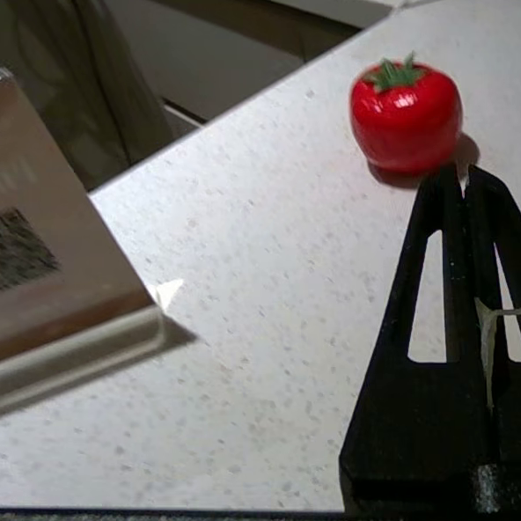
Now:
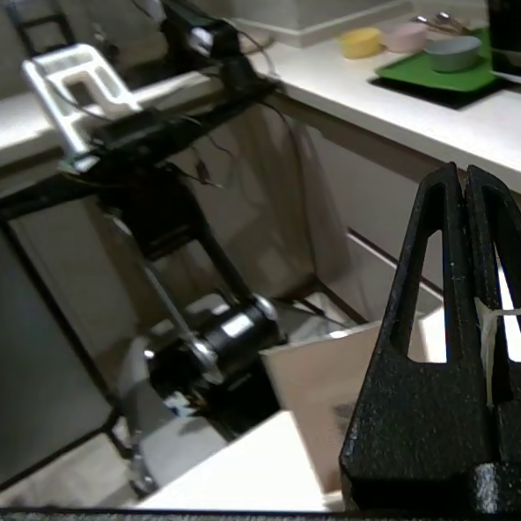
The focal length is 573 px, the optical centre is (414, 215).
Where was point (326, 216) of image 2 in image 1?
[137, 88]
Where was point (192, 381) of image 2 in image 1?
out of view
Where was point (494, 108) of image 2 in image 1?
out of view
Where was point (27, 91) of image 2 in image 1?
out of view
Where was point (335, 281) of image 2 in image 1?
hidden
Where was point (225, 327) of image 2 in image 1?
hidden
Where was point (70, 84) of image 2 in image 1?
out of view
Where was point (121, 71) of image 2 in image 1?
out of view
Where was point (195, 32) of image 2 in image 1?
out of view
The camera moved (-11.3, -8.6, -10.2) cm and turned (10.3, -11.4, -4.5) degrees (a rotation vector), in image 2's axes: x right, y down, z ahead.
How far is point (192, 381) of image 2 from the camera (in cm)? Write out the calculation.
In image 1: out of view, so can't triangulate
Depth ~ 133.8 cm
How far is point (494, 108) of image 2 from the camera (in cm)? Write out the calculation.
In image 1: out of view, so can't triangulate
Depth ~ 100.7 cm
